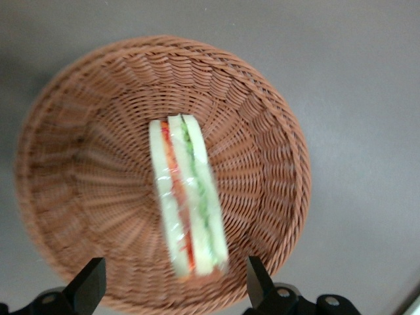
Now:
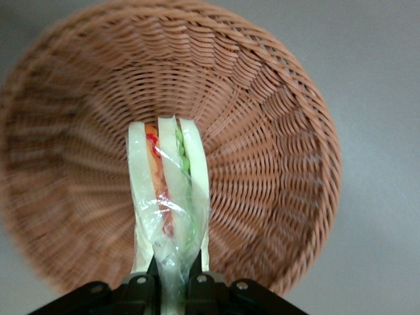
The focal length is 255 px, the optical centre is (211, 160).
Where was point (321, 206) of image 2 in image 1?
[297, 187]
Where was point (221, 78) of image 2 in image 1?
[201, 93]
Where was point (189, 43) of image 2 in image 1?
[172, 69]
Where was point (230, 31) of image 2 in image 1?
[202, 57]
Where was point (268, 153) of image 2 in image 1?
[249, 150]
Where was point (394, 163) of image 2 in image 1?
[356, 145]
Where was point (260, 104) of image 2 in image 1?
[237, 110]
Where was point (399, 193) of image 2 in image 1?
[366, 170]
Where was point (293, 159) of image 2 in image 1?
[270, 151]
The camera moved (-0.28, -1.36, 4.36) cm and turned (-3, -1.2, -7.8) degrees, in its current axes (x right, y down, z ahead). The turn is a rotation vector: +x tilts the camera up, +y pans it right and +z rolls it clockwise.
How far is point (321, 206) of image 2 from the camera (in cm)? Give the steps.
Same point in image 1: (297, 187)
Lens distortion: small
With the camera's turn undone = (297, 187) rotated by (3, 1.2, 7.8) degrees = (299, 186)
Parallax in x = 299 - 321 = -22 px
Pixels from centre = 299 - 211 = 88 px
Depth = (focal length * move right - pixels from centre * move ahead) / parallax = (255 * (-0.28) - 88 * 4.36) / (-22) = (-71.4 - 383.68) / (-22) = -455.08 / (-22) = 20.7 cm
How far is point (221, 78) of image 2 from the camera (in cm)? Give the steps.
Same point in image 1: (201, 93)
Lens distortion: small
With the camera's turn undone = (201, 93) rotated by (3, 1.2, 7.8) degrees = (216, 78)
Parallax in x = 216 - 221 = -5 px, too small to triangulate
Depth by eye ≈ 22.5 cm
